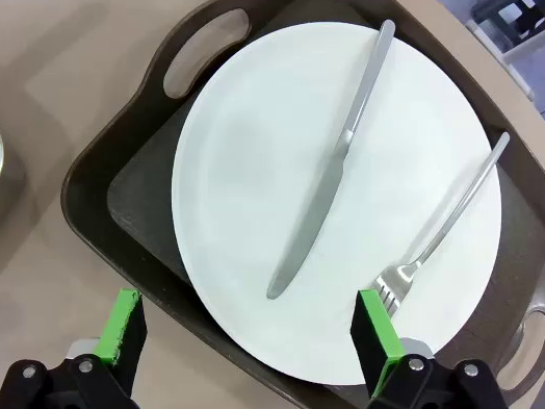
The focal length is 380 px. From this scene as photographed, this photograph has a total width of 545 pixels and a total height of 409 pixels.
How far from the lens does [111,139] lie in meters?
0.211

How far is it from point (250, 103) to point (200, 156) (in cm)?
4.7

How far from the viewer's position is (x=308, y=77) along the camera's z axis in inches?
9.65

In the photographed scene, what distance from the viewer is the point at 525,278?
0.985 feet

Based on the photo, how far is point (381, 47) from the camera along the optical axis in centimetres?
25.8

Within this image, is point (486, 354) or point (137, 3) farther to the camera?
point (486, 354)

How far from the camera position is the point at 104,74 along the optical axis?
0.236 m

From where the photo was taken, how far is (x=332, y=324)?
9.46 inches

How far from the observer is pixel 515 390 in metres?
0.268

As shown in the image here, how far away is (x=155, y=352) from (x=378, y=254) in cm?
16.4

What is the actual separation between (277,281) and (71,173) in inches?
5.59

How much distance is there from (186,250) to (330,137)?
0.119 meters

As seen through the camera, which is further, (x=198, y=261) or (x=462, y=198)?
(x=462, y=198)

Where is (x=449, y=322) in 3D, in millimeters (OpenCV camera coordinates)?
(134, 89, 255)

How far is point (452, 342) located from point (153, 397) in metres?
0.235

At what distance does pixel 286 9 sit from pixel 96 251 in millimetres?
226

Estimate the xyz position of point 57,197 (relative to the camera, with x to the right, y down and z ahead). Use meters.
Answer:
(-0.141, -0.004, 0.221)

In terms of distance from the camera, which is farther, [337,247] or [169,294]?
[337,247]

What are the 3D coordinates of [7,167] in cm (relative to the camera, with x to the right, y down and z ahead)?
(-17.6, -2.4, 20.7)

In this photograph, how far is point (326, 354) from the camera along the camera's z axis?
23.5 cm

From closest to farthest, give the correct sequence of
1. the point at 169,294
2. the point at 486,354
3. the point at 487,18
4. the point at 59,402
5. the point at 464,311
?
the point at 59,402 < the point at 169,294 < the point at 464,311 < the point at 486,354 < the point at 487,18

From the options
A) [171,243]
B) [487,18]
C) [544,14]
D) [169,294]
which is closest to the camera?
[169,294]

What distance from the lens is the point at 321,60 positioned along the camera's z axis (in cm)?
24.8
